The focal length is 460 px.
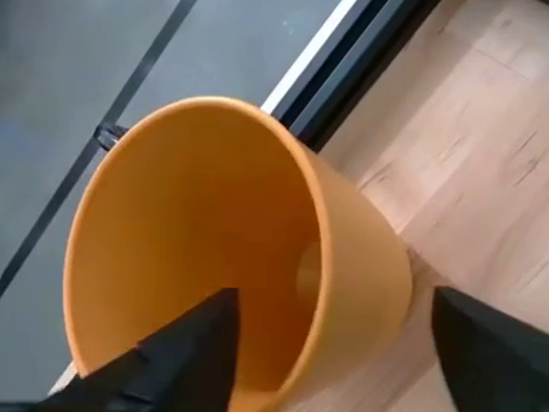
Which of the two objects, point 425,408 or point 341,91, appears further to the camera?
point 341,91

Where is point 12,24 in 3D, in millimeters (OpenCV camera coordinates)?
(-1222, -844, 2251)

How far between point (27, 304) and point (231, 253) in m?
1.878

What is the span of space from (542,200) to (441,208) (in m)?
0.036

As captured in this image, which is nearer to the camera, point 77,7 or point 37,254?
point 37,254

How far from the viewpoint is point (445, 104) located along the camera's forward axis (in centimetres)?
18.7

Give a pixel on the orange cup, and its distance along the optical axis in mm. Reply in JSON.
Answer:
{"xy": [233, 240], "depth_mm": 161}

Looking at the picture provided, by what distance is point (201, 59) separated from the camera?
4.908 ft

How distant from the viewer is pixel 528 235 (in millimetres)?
160

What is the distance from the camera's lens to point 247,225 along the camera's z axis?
0.532ft

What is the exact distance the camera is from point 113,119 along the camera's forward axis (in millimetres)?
1689

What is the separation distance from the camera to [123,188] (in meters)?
0.123

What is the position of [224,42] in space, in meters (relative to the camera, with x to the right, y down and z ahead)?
(-0.150, -0.503, 1.454)

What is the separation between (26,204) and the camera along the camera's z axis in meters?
1.900

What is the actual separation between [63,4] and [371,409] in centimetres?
227.0

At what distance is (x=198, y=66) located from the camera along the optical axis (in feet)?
4.912

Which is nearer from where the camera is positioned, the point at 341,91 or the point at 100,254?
the point at 100,254

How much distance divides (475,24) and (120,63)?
1.729 m
